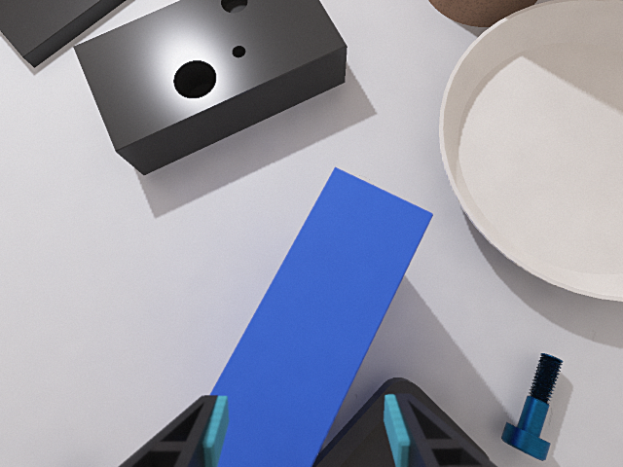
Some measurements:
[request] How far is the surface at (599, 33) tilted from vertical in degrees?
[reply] 46
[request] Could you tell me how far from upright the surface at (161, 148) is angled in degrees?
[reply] 0
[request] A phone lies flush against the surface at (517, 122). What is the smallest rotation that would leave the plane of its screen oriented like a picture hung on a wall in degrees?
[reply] 90
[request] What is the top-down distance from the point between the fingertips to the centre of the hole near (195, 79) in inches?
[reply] 6.2
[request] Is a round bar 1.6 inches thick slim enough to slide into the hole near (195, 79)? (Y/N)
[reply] N
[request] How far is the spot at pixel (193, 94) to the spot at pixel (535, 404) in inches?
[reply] 9.4
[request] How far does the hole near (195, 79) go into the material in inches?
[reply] 0.8
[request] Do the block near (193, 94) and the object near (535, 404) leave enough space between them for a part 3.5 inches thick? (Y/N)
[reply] Y
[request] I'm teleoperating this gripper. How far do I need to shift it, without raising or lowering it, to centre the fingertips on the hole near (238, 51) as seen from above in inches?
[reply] 6.6
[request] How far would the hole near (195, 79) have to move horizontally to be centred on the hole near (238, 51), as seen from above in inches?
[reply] 1.1
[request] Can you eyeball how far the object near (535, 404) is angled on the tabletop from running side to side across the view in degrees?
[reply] 65
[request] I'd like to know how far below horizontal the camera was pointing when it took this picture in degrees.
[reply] 76
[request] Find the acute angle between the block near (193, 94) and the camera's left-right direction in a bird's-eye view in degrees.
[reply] 26
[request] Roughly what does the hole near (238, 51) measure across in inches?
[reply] 0.3
